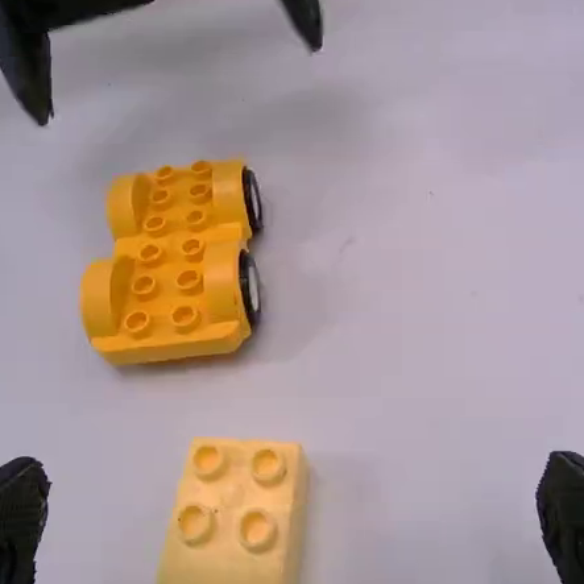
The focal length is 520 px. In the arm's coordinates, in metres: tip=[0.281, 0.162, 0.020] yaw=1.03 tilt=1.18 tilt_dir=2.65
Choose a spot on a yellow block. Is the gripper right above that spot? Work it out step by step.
Yellow block: at (255, 493)
Where the gripper would land: (328, 570)
Error right in the image ≈ -0.017 m
Error up in the image ≈ 0.014 m
Image right, in the arm's axes = (cos(yaw), sin(yaw)) = (cos(1.03), sin(1.03)) = (0.515, 0.857)
Image up, in the arm's axes = (-sin(yaw), cos(yaw)) = (-0.857, 0.515)
Move = error right · image right + error up · image up = -0.017 · (0.515, 0.857) + 0.014 · (-0.857, 0.515) = (-0.021, -0.007) m
Target = tip + move = (0.281, 0.162) + (-0.021, -0.007) = (0.260, 0.155) m
Distance to move = √((-0.021)² + (-0.007)²) = 0.022 m
Lined up (within 0.02 m)? 0.022 ≥ 0.02, so no
